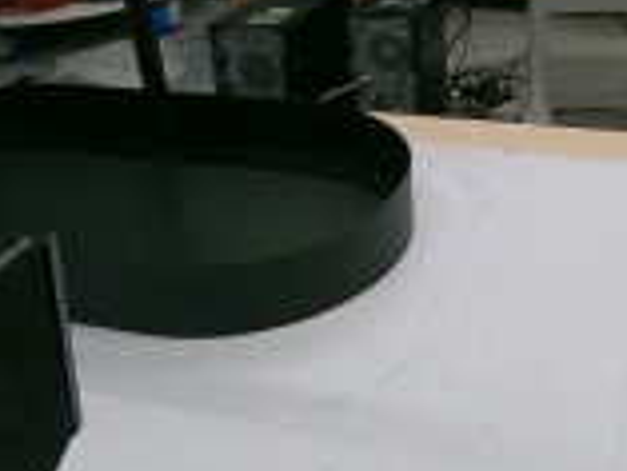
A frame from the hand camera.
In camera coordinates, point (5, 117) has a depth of 49 cm.
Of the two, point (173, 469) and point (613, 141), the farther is point (613, 141).
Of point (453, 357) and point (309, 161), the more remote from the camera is point (309, 161).
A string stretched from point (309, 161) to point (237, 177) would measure 4 cm.
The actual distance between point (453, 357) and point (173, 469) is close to 10 cm.
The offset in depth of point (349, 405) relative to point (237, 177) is -15 cm.
